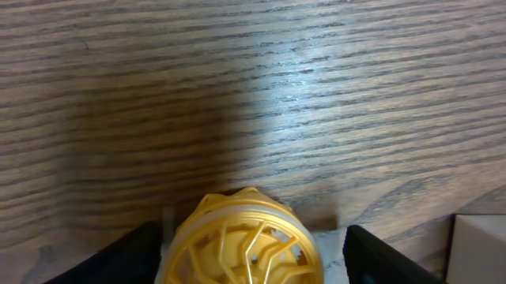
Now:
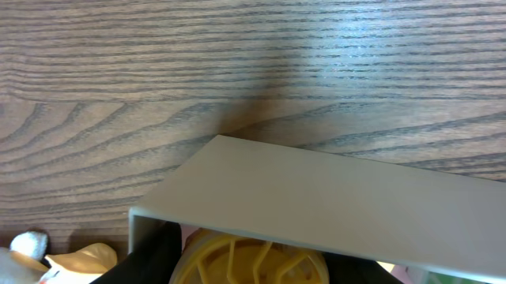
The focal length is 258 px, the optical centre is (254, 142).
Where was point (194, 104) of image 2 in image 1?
[399, 184]
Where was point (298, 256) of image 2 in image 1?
moved
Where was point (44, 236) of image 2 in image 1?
out of view
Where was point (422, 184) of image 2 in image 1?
out of view
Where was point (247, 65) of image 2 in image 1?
[473, 117]
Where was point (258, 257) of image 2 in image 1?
moved
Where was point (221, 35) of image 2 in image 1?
[439, 81]
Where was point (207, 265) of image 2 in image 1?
moved
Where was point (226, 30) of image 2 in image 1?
[445, 73]
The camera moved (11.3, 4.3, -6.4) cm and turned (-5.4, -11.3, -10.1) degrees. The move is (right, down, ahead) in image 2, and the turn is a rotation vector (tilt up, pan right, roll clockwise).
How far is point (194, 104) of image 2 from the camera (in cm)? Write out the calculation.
In image 1: (399, 184)
Lens distortion: small
Corrected for the turn = (399, 184) rotated by (5.4, 11.3, 10.1) degrees = (462, 196)
Shift in x = 462 − 194 = 268 px
Pixels from centre = 462 − 254 = 208 px
Depth = (focal length × move right − pixels from centre × move ahead) / shift = (258 × 11.3 − 208 × (-6.4)) / 268 = (2915.4 − (-1331.2)) / 268 = 4246.6 / 268 = 15.8 cm
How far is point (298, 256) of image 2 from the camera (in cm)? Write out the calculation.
In image 1: it moved, so can't triangulate
Depth by eye ≈ 7.3 cm
